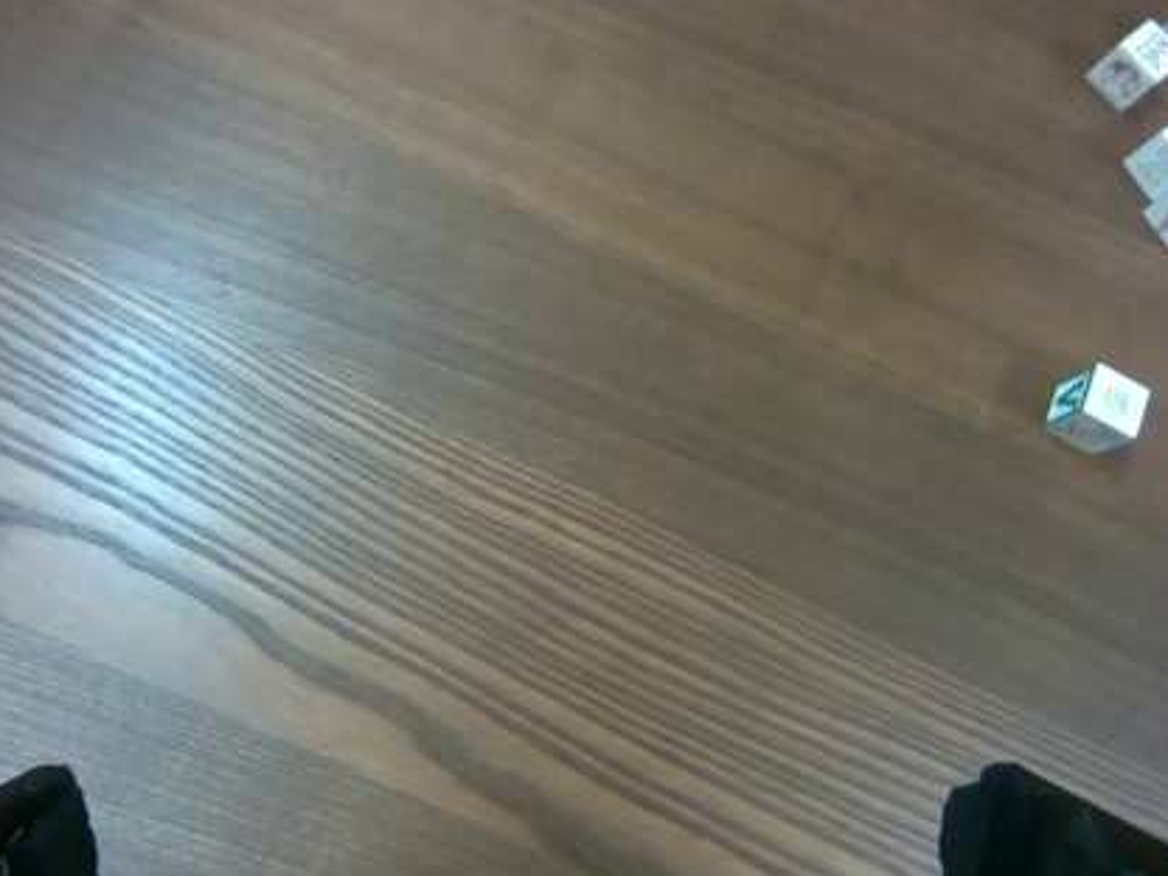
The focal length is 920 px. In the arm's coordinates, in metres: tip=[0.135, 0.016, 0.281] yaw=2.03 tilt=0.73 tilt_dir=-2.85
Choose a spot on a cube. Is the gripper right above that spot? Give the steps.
Cube: pixel (1102, 397)
Going straight down, the gripper lands at: (421, 758)
Offset right in the picture ≈ 0.319 m
Offset up in the picture ≈ 0.171 m
Picture right, in the arm's axes = (cos(yaw), sin(yaw)) = (cos(2.03), sin(2.03)) = (-0.443, 0.896)
Picture up, in the arm's axes = (-sin(yaw), cos(yaw)) = (-0.896, -0.443)
Move = offset right × picture right + offset up × picture up = 0.319 × (-0.443, 0.896) + 0.171 × (-0.896, -0.443) = (-0.295, 0.210) m
Goal = tip + move = (0.135, 0.016) + (-0.295, 0.210) = (-0.160, 0.226) m
Distance to move = √((-0.295)² + 0.210²) = 0.362 m
Lined up (within 0.02 m)? 0.362 ≥ 0.02, so no
